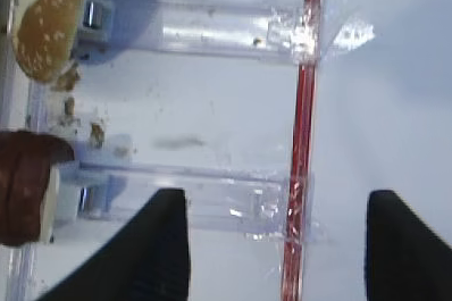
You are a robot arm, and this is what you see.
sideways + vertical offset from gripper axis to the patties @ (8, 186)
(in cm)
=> 13.7 centimetres to the left and 8.2 centimetres down
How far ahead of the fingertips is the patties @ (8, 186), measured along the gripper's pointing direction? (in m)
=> 0.148 metres
